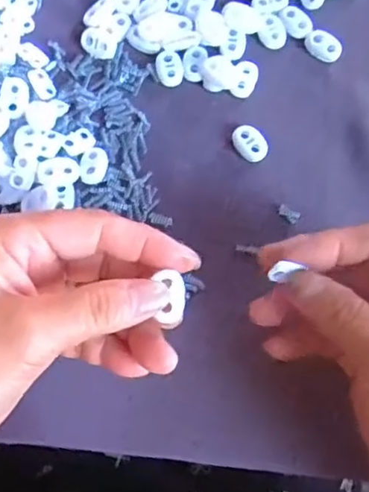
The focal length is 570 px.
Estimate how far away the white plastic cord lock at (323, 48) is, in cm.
34.1
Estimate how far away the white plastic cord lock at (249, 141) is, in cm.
32.5
